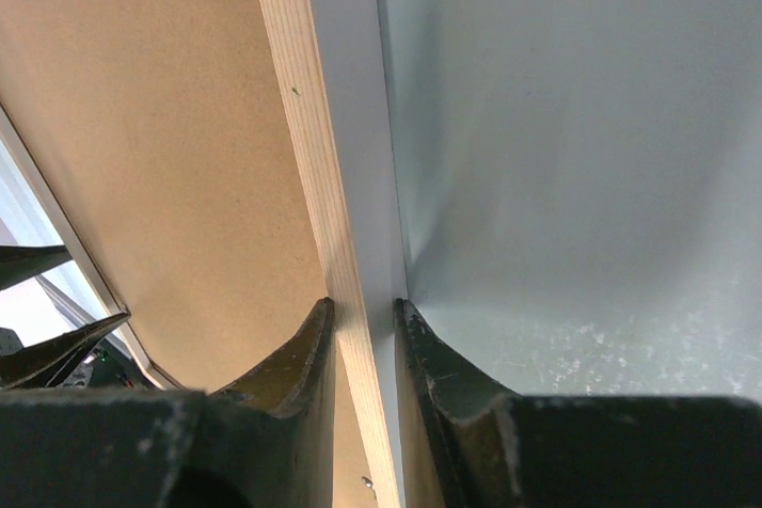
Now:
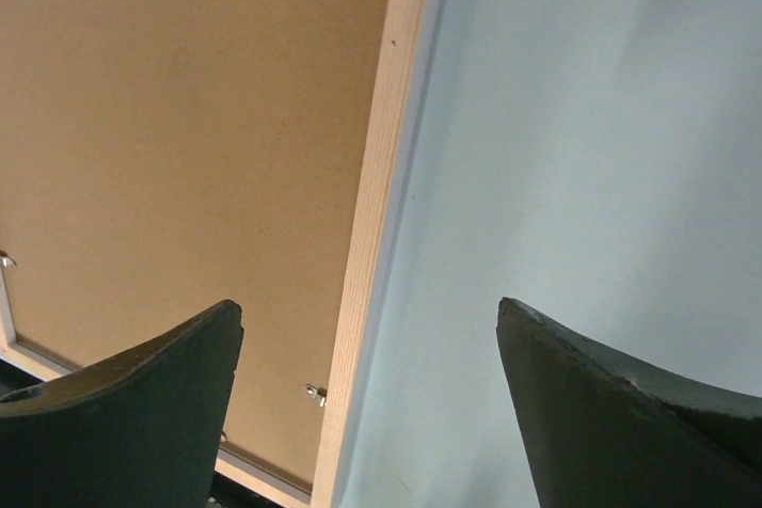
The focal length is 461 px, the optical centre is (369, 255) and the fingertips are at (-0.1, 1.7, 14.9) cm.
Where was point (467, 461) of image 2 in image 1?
out of view
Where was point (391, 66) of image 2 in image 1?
[301, 114]
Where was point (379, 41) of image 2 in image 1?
[279, 93]
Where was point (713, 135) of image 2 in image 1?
out of view
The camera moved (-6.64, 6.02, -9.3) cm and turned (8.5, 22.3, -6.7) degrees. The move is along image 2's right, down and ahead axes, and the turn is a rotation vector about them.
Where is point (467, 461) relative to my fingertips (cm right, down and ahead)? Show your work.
In image 1: out of view, so can't triangulate
Depth by eye: about 27.4 cm
Right of the camera: about 5.9 cm
Down from the camera: about 12.4 cm
Offset = (right, down, depth) - fingertips = (5.9, 12.4, 27.4) - (-0.1, 1.7, 14.9) = (6.0, 10.7, 12.5) cm
Between the fingers? no
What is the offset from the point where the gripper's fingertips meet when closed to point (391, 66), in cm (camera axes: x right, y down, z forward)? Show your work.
In image 1: (301, 114)
Lens distortion: small
Without the rotation = (301, 114) rotated by (-8.5, -22.3, 6.7) degrees = (118, 154)
Disparity in x = 118 - 391 = -273 px
Pixels from centre = 118 - 369 = -251 px
Depth = (focal length * move right - pixels from centre * move ahead) / disparity = (461 * (-6.64) - (-251) * (-9.3)) / (-273) = (-3061.04 - 2334.3) / (-273) = -5395.34 / (-273) = 19.8 cm
Right of the camera = (x - centre x) * depth / focal length = (391 - 369) * 19.8 / 461 = 0.9 cm
Down from the camera = (y - centre y) * depth / focal length = (66 - 255) * 19.8 / 461 = -8.1 cm
Offset = (right, down, depth) - fingertips = (0.9, -8.1, 19.8) - (-0.1, 1.7, 14.9) = (1.0, -9.8, 4.9) cm
Between the fingers? no
